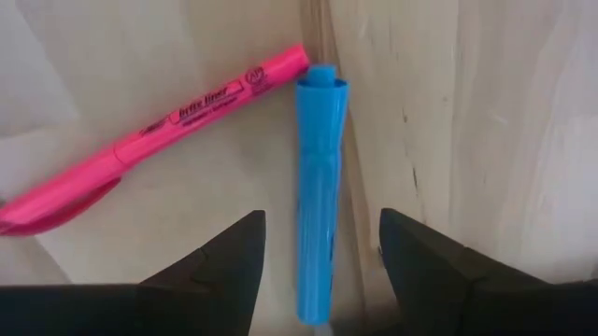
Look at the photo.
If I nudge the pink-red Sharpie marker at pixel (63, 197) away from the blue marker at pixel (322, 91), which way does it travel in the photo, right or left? left
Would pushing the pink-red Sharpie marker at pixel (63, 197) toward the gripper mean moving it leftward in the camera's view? no
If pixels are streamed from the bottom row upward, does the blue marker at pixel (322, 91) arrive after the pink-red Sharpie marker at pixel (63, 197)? yes
